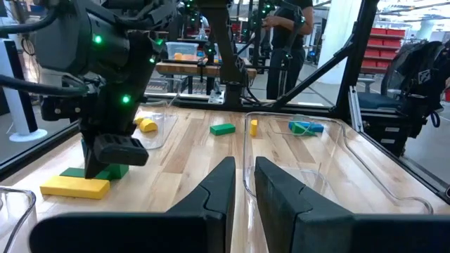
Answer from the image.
* **the yellow block @ (67, 186) from gripper fingertips:** 33.1 centimeters
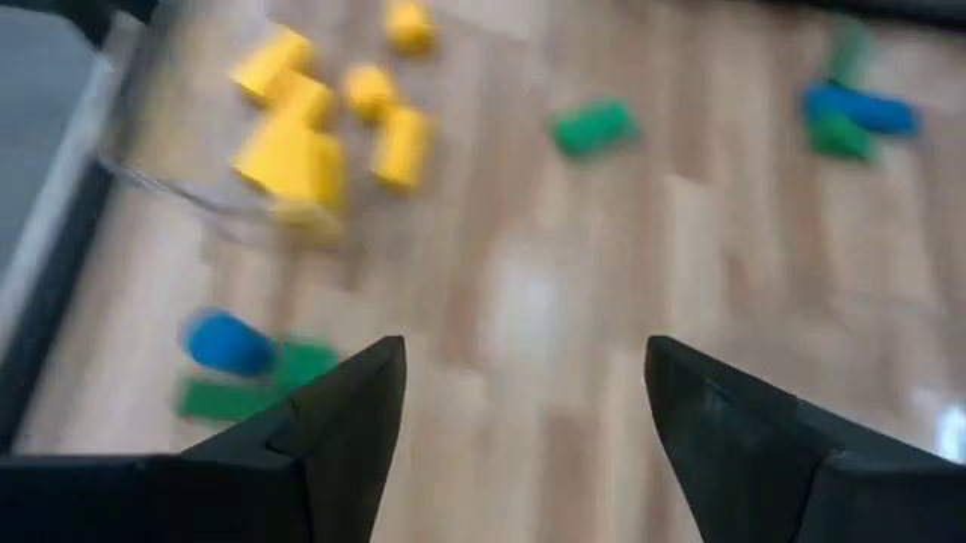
* **the yellow block @ (283, 55) from gripper fingertips:** 35.6 centimeters
